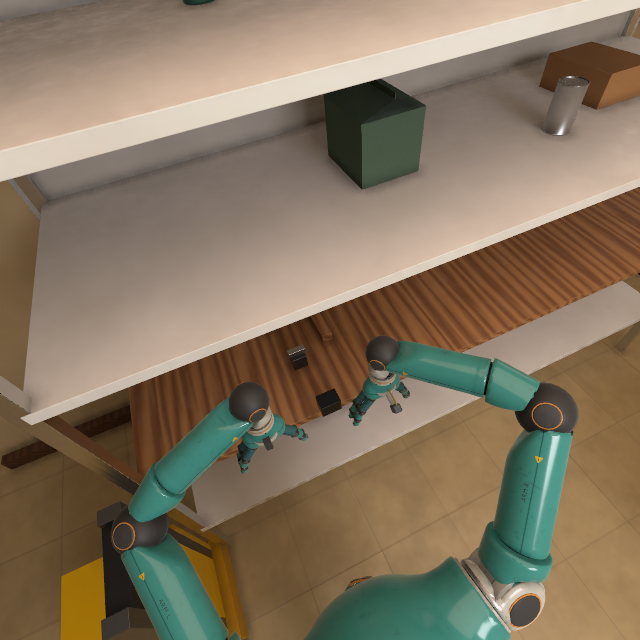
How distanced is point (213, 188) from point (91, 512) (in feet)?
5.551

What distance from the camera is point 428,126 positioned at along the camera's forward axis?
1.216m

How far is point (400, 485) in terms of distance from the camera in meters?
1.772

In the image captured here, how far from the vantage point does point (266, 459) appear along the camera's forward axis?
1.539 meters

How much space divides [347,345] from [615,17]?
5.556 feet

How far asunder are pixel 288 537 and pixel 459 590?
4.031 feet

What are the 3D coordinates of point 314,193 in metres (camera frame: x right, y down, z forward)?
(-0.015, -0.344, 1.030)

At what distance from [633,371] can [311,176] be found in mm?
2068

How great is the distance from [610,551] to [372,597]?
1499 millimetres

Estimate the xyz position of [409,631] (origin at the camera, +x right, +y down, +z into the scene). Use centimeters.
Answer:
(13.6, 47.2, 57.3)

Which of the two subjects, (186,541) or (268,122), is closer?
(268,122)

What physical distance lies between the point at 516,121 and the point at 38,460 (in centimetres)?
265.2

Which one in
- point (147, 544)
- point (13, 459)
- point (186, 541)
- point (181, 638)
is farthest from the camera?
point (13, 459)

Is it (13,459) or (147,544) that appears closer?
(147,544)

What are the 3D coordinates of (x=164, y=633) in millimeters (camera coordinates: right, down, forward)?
(-244, 493, 595)

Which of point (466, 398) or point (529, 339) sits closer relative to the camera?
point (466, 398)

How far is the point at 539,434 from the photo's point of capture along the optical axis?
2.003 ft

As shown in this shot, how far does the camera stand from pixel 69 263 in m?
0.932

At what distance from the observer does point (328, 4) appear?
669 millimetres

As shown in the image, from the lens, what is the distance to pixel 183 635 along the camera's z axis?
590mm

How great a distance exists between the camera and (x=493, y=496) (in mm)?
1707

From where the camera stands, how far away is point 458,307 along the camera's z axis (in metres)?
1.322

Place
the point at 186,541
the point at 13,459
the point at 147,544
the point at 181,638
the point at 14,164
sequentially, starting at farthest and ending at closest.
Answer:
1. the point at 13,459
2. the point at 186,541
3. the point at 147,544
4. the point at 181,638
5. the point at 14,164
